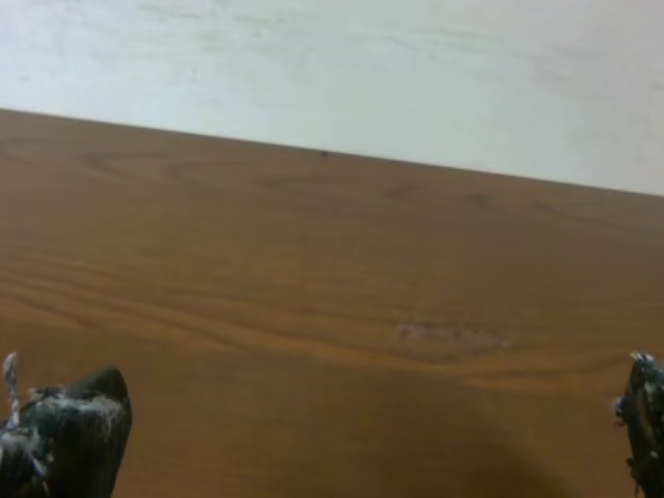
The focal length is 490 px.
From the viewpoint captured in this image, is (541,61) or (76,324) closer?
(76,324)

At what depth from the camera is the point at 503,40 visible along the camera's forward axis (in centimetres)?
50.7

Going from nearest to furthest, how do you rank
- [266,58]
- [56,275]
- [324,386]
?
[324,386]
[56,275]
[266,58]

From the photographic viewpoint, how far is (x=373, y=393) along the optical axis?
304 millimetres

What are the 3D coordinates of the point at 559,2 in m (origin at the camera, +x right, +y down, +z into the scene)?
(0.233, -0.252, 0.481)

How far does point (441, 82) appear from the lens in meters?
0.539

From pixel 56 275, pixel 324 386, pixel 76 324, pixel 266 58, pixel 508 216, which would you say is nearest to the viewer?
pixel 324 386

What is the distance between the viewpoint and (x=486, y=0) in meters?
0.490

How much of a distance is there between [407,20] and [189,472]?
1.515ft

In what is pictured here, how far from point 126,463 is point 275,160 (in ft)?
1.234

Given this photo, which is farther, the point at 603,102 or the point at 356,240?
the point at 603,102

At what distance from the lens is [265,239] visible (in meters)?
0.434

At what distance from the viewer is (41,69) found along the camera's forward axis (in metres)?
0.594

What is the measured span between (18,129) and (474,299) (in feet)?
1.775

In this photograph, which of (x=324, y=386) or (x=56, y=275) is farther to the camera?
(x=56, y=275)

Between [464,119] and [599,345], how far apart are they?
0.305 m

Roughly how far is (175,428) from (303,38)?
420 mm

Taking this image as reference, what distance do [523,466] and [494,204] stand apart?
31.3cm

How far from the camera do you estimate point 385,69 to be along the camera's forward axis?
0.539 metres

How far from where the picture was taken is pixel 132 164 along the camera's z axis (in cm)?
53.3

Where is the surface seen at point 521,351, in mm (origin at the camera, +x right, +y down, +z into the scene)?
(135, 73, 342)

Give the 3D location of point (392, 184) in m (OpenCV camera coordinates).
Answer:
(0.068, -0.071, 0.539)

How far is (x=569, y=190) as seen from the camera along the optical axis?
1.852 ft
